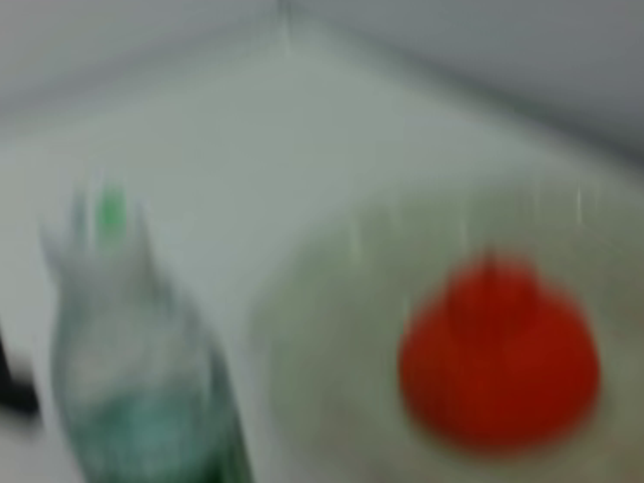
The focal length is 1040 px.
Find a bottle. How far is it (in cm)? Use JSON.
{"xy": [144, 395], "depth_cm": 34.4}
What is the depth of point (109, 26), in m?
0.842
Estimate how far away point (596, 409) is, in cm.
43.7
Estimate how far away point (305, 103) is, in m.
0.706
